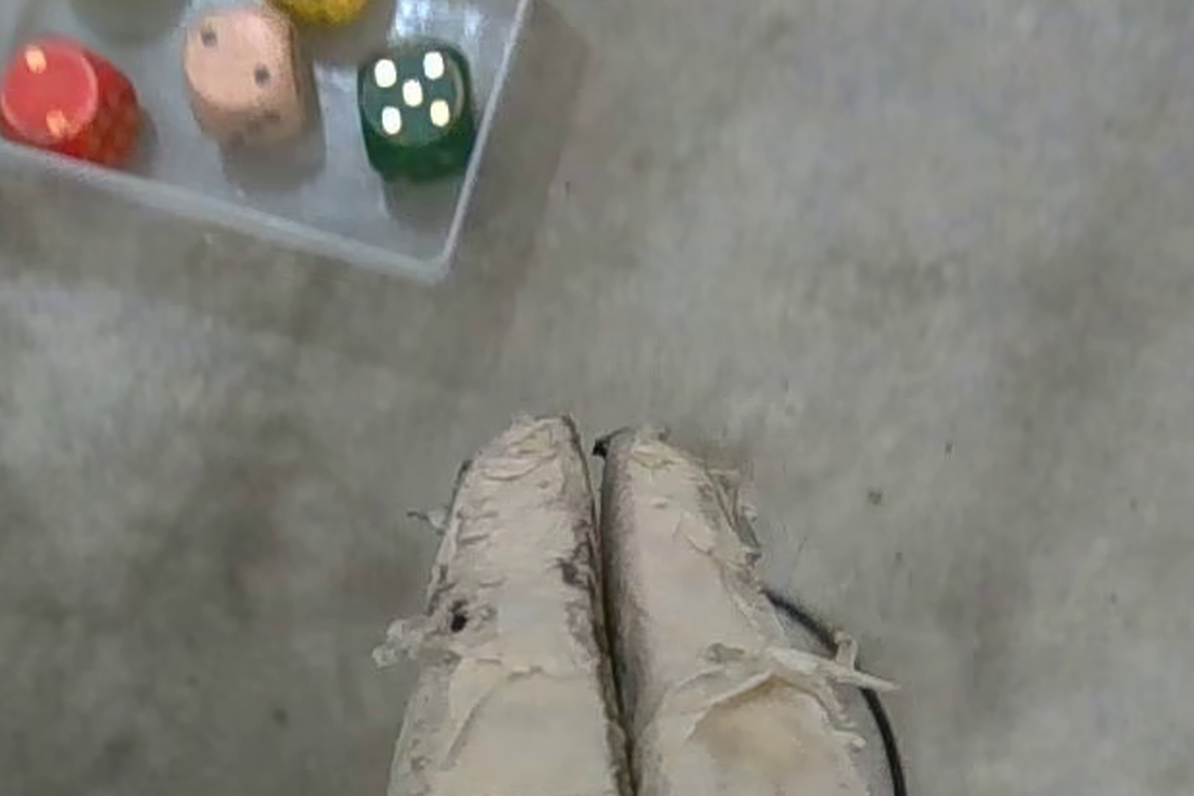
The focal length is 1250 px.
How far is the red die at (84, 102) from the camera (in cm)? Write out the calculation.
True span: about 6.2 cm
Edges: (1, 80), (141, 117)
Span in the image = sqrt((141 - 1)^2 + (117 - 80)^2) = 145 px
Depth = focal length * true span / span in the image = 1250 * 6.2 / 145 = 53.4 cm
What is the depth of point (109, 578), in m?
0.606
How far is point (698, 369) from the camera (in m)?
0.590
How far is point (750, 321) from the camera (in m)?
0.589
